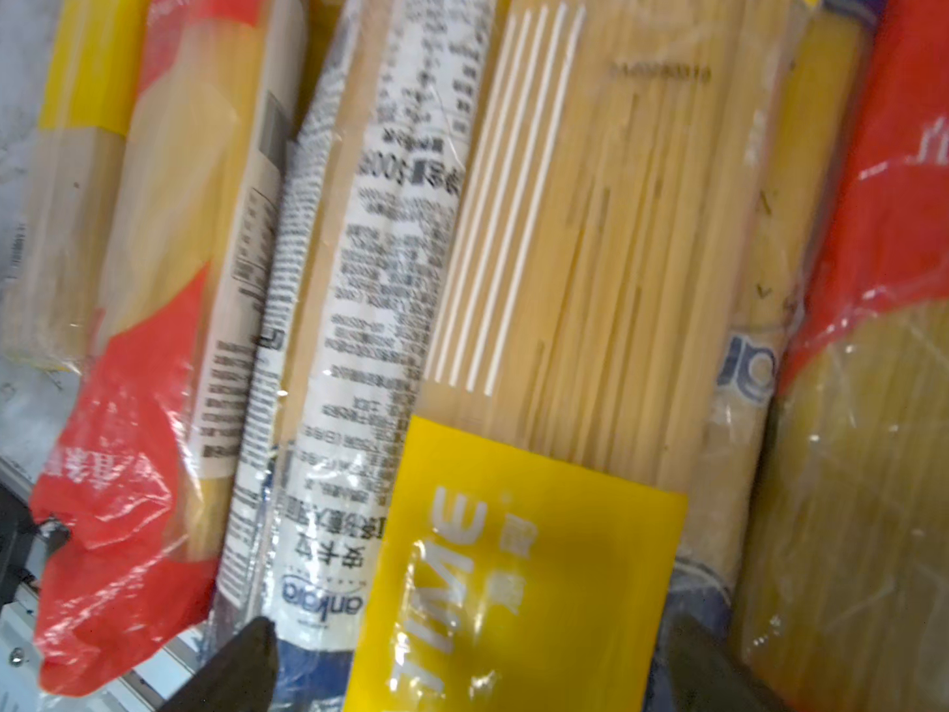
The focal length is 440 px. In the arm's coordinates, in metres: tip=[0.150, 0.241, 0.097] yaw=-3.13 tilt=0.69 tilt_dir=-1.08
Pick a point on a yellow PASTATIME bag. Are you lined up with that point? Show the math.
Yellow PASTATIME bag: at (532, 542)
Going straight down, the gripper lands at: (494, 608)
Offset right in the image: about 0.010 m
Offset up in the image: about 0.016 m
Image right, in the arm's axes = (cos(yaw), sin(yaw)) = (cos(-3.13), sin(-3.13)) = (-1.000, -0.012)
Image up, in the arm's axes = (-sin(yaw), cos(yaw)) = (0.012, -1.000)
Move = offset right * image right + offset up * image up = 0.010 * (-1.000, -0.012) + 0.016 * (0.012, -1.000) = (-0.010, -0.016) m
New position = tip + move = (0.150, 0.241) + (-0.010, -0.016) = (0.140, 0.225) m
Length of the move = sqrt((-0.010)^2 + (-0.016)^2) = 0.019 m
Lined up (within 0.02 m)? 0.019 < 0.02, so yes
